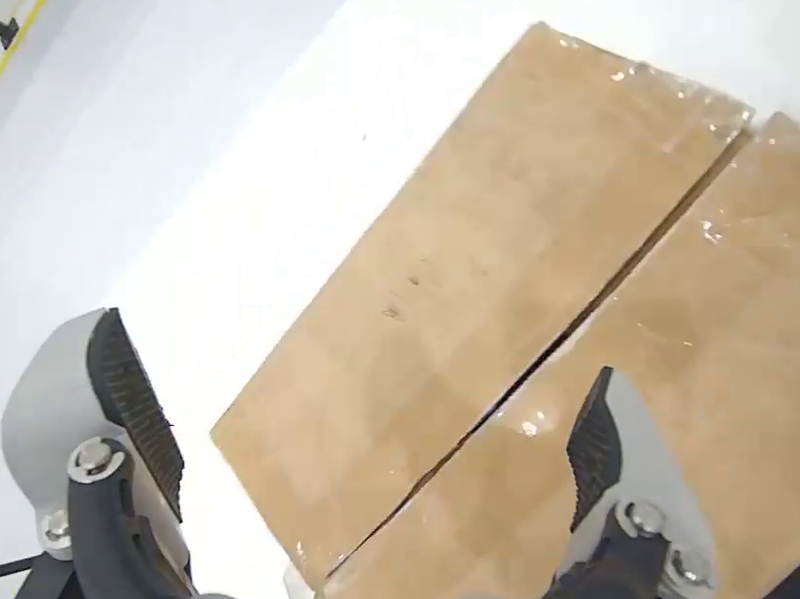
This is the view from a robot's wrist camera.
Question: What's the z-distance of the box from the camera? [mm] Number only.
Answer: 218

